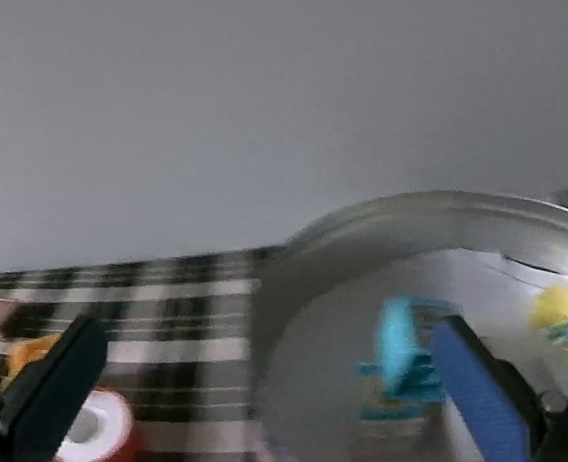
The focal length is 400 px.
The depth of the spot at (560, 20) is 28.6 centimetres.
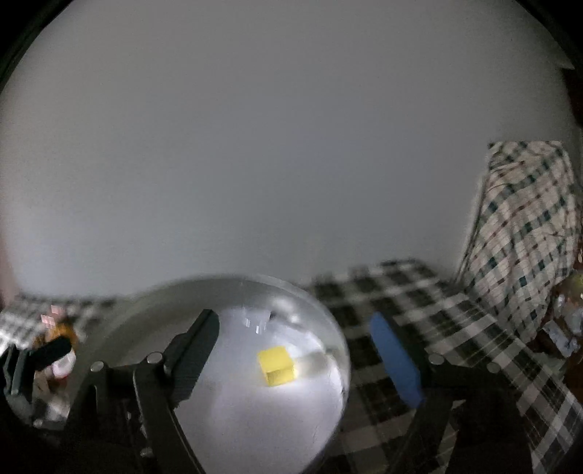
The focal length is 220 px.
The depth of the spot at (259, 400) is 17.4 centimetres.
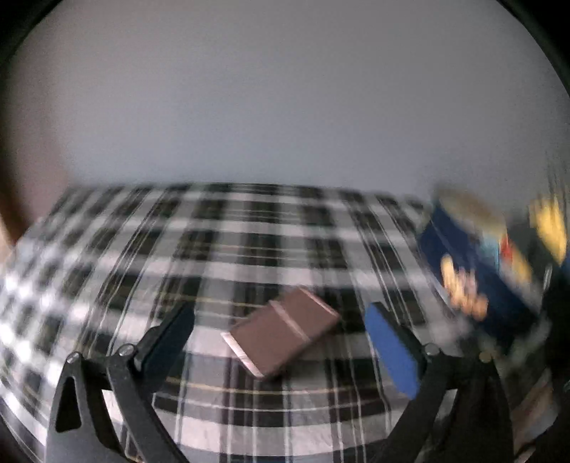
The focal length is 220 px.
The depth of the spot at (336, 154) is 30.9 centimetres.
